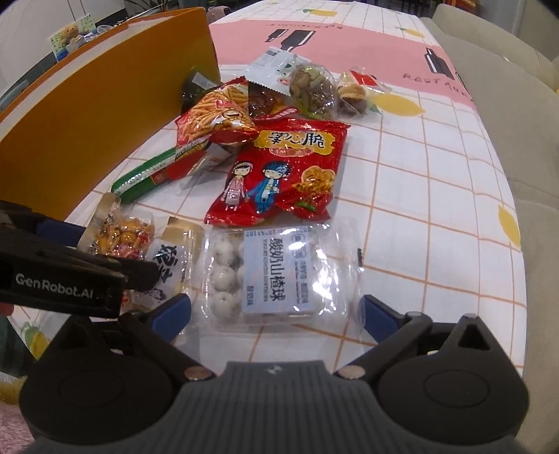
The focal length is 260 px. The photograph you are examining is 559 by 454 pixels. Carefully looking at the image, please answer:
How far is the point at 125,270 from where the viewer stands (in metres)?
0.125

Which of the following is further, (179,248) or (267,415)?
(179,248)

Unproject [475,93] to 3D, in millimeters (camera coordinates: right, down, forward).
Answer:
(318, -228, 270)

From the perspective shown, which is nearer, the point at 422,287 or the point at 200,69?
the point at 422,287

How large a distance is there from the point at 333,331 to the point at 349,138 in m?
0.168

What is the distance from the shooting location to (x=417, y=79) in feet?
0.913

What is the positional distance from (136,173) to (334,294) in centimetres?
17.6

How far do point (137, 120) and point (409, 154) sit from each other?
26.6 centimetres

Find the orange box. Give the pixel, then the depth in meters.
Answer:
(87, 115), 0.171 meters

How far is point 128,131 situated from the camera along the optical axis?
220mm

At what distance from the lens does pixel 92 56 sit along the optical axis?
0.466 ft

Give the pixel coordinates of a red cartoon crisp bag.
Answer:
(280, 175)

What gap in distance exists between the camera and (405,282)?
15.2 cm

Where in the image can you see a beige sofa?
(517, 105)

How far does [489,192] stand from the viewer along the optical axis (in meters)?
0.178

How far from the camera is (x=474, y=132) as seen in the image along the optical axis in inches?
8.55

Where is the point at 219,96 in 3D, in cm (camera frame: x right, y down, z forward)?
(-4.4, -11.4, 18.6)

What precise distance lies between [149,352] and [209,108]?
172mm

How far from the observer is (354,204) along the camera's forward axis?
0.604ft

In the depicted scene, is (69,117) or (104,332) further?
(69,117)
